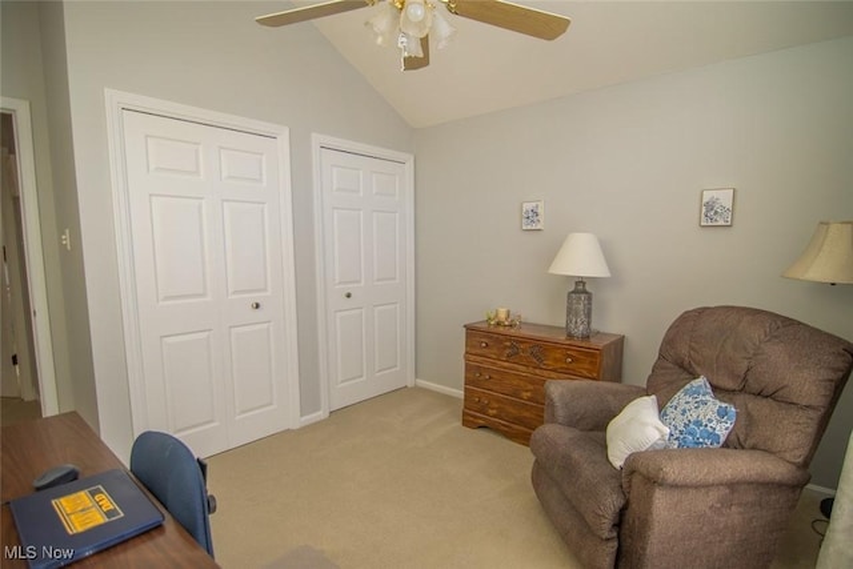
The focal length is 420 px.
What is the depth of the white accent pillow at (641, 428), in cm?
163.9
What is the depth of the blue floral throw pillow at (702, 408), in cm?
162.5
